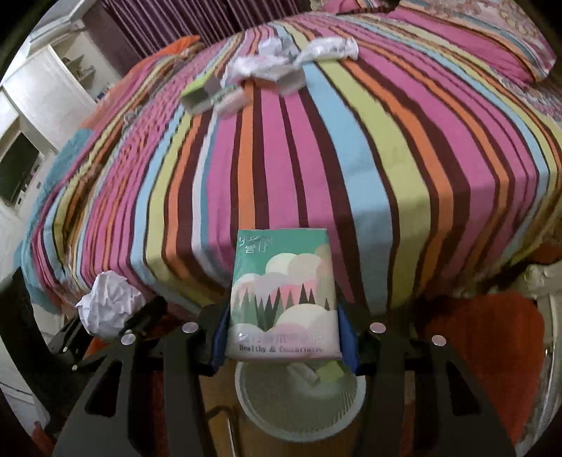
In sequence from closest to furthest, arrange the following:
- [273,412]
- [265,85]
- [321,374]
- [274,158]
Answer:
[274,158], [265,85], [273,412], [321,374]

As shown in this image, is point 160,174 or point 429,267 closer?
point 429,267

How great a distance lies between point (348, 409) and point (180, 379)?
39.3 centimetres

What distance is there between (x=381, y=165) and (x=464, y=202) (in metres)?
0.08

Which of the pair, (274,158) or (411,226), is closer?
(411,226)

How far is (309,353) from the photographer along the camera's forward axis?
8.4 cm

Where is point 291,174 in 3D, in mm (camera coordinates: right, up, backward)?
(6, 50, -183)

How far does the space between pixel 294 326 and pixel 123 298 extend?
134 mm

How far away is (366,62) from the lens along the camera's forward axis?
0.808ft

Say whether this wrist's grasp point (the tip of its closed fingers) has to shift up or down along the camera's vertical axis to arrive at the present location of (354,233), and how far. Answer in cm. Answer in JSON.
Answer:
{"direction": "up", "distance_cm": 3.5}

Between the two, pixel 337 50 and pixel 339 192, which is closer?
pixel 339 192

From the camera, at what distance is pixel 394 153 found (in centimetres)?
16.0

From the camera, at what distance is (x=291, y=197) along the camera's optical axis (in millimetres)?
177

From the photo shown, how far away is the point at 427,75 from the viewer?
0.639 feet

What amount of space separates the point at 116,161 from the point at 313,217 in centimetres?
53.9

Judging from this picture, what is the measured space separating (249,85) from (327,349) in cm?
38.6

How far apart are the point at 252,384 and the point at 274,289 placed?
40.0cm

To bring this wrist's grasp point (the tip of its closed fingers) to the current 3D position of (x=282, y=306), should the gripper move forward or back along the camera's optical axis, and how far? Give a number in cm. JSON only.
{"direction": "back", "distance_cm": 3.4}

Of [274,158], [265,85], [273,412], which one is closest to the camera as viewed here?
[274,158]

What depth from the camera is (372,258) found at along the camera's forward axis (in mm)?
183

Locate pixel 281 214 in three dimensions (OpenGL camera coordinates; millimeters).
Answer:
(-2, 14, -175)

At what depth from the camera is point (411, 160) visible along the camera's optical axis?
0.502ft

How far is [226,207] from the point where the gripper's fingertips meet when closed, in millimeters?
104

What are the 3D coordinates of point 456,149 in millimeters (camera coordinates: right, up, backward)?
(158, 76, -140)

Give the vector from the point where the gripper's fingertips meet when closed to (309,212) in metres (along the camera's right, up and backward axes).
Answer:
(0.019, 0.052, -0.039)

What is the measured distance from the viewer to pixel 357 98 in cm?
20.4

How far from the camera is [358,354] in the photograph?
0.07 metres
